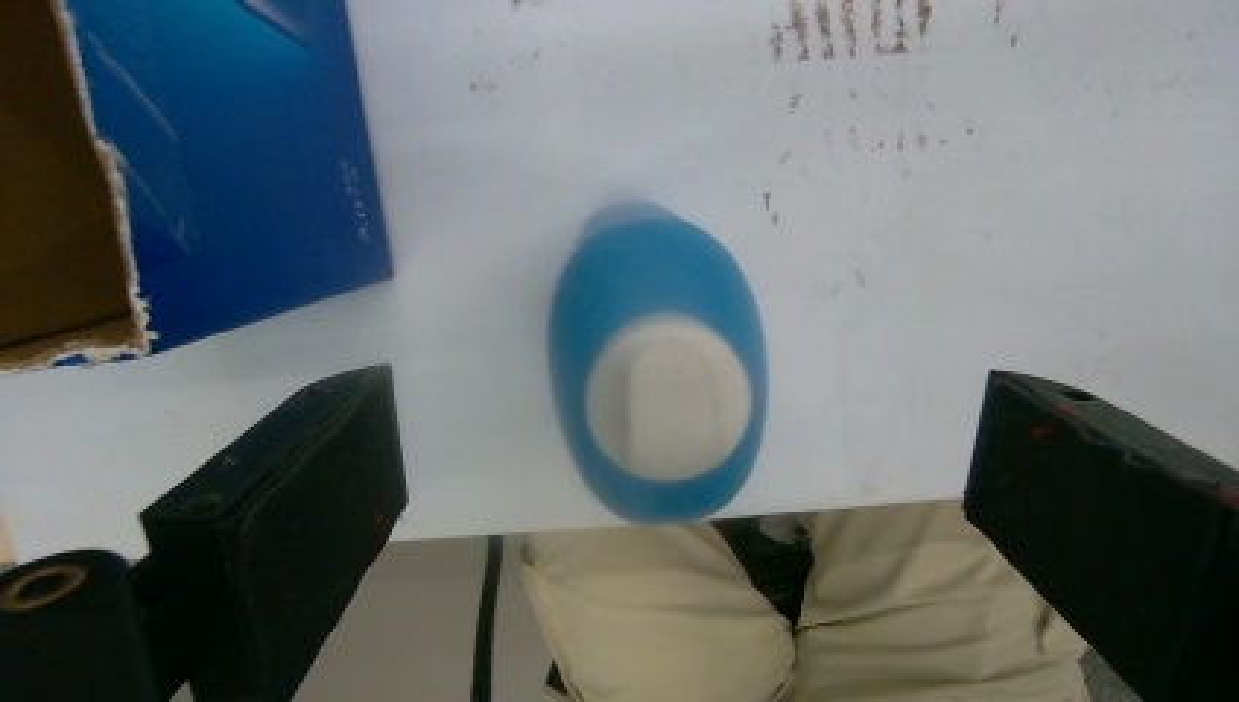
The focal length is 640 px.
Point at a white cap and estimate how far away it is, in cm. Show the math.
Pixel: (667, 402)
Opposite edges: (588, 397), (749, 397)
Span in pixels = 749 - 588 = 161 px
Real span ≈ 3.1 cm
Depth = focal length · real span / span in pixels = 640 · 3.1 / 161 = 12.3 cm
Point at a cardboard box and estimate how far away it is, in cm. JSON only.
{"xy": [191, 214], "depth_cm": 15.9}
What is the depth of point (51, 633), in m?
0.05
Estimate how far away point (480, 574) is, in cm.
112.8
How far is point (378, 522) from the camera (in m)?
0.09
